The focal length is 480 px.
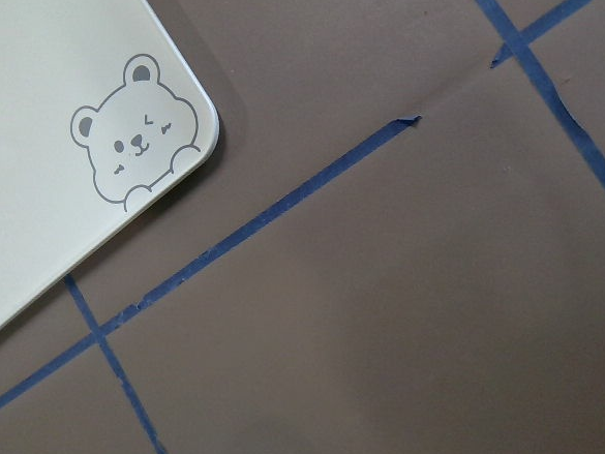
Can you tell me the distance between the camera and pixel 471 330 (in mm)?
319

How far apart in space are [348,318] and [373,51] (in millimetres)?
189

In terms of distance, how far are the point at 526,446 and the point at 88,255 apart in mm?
365

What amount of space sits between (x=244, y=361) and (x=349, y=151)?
0.593 ft

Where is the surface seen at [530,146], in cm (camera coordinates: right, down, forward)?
(14.5, -5.1, 30.2)

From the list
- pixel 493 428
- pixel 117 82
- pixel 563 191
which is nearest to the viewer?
pixel 563 191

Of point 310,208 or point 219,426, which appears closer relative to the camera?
point 310,208

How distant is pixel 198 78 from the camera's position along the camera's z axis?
37.6 cm

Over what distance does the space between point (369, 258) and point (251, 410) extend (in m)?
0.154

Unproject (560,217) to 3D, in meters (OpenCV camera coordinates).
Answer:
(0.163, -0.006, 0.298)

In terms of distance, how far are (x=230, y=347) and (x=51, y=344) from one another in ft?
0.592

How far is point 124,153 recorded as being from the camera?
399mm

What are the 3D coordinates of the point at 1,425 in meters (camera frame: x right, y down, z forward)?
(-0.289, 0.191, 0.462)

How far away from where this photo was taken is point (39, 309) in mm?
439

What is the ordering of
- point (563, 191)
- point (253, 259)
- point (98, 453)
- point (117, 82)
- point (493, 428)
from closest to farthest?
point (563, 191) → point (493, 428) → point (253, 259) → point (117, 82) → point (98, 453)

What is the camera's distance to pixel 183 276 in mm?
389

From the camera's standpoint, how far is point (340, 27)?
338mm

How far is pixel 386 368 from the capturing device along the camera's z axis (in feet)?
1.111

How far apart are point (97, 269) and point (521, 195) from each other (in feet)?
1.119

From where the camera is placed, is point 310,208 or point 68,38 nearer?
point 310,208

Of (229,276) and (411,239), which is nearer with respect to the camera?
(411,239)

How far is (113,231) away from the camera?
395 millimetres

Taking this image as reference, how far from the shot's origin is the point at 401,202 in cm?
32.9
